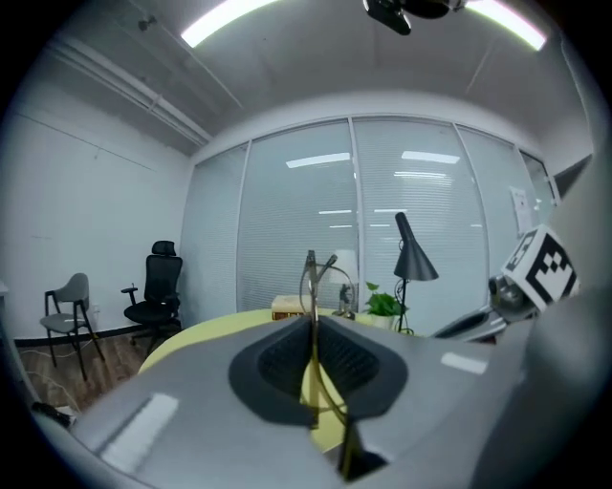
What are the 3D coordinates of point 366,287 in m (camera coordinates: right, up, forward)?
(0.403, -0.307, 0.934)

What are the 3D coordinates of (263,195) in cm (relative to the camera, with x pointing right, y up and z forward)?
(-41.2, 44.6, 125.0)

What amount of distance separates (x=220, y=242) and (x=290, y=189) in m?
0.89

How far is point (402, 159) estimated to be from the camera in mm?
948

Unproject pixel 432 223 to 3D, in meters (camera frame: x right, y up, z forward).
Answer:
(0.897, 0.151, 0.847)

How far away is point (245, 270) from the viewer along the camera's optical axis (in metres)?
1.22

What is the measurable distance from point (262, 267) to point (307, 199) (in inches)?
26.83

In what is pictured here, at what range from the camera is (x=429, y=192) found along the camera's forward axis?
86.8 centimetres

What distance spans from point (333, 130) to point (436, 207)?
1.11 m

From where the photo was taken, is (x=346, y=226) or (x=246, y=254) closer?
(x=346, y=226)

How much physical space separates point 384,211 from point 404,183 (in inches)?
11.38

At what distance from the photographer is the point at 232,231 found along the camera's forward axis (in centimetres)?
131.1

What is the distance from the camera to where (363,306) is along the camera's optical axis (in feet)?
3.00

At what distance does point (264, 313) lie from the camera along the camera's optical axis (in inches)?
30.18

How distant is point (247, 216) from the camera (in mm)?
1276

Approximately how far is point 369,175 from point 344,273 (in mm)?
806

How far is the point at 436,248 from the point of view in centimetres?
82.1

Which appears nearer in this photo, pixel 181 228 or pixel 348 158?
pixel 348 158

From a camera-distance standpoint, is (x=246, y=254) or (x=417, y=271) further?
(x=246, y=254)

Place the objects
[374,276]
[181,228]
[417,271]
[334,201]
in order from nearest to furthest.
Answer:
[417,271]
[374,276]
[334,201]
[181,228]

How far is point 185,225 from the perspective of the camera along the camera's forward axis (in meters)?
1.58

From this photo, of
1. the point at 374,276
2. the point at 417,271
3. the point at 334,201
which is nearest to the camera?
the point at 417,271

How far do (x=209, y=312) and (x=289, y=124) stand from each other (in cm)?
221.7
